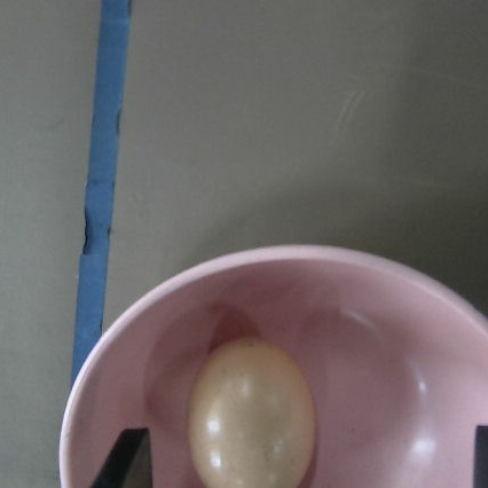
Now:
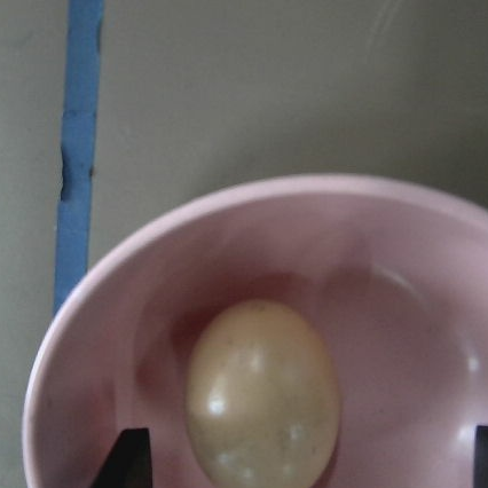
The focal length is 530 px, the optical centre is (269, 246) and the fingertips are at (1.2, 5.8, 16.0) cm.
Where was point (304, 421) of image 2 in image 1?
[284, 437]
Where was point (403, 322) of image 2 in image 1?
[368, 355]
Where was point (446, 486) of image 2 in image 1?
out of view
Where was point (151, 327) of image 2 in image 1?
[160, 359]
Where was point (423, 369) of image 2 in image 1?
[385, 393]
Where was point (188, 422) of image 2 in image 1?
[190, 438]
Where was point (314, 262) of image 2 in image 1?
[294, 307]
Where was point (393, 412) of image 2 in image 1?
[361, 430]
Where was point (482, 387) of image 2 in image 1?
[433, 408]
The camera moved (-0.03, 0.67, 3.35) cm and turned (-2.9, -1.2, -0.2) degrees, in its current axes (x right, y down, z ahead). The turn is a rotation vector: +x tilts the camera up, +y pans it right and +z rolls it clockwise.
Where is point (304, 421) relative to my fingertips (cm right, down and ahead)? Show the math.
Same point in image 1: (284, 437)
Lens distortion: small
Without the rotation = (284, 437) rotated by (2.9, 1.2, 0.2) degrees = (294, 407)
Parallax in y = 407 - 421 = -14 px
Pixels from centre = 407 - 246 = 161 px
Depth = (focal length × move down - pixels from centre × move ahead) / parallax = (530 × 0.67 - 161 × 3.35) / (-14) = (355.1 - 539.35) / (-14) = -184.25 / (-14) = 13.2 cm
Right of the camera = (x - centre x) × depth / focal length = (304 - 269) × 13.2 / 530 = 0.9 cm
Down from the camera = (y - centre y) × depth / focal length = (421 - 246) × 13.2 / 530 = 4.4 cm
Offset = (right, down, depth) - fingertips = (0.9, 4.4, 13.2) - (1.2, 5.8, 16.0) = (-0.3, -1.4, -2.8) cm
If I closed now, would that point be between the fingertips? no
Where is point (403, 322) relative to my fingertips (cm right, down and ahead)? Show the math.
Same point in image 1: (368, 355)
Lens distortion: small
Without the rotation = (368, 355) rotated by (2.9, 1.2, 0.2) degrees = (378, 328)
Parallax in x = 378 - 403 = -25 px
Pixels from centre = 378 - 269 = 109 px
Depth = (focal length × move right - pixels from centre × move ahead) / parallax = (530 × (-0.03) - 109 × 3.35) / (-25) = (-15.9 - 365.15) / (-25) = -381.05 / (-25) = 15.2 cm
Right of the camera = (x - centre x) × depth / focal length = (403 - 269) × 15.2 / 530 = 3.8 cm
Down from the camera = (y - centre y) × depth / focal length = (322 - 246) × 15.2 / 530 = 2.2 cm
Offset = (right, down, depth) - fingertips = (3.8, 2.2, 15.2) - (1.2, 5.8, 16.0) = (2.6, -3.6, -0.8) cm
If I closed now, would that point be between the fingertips? no
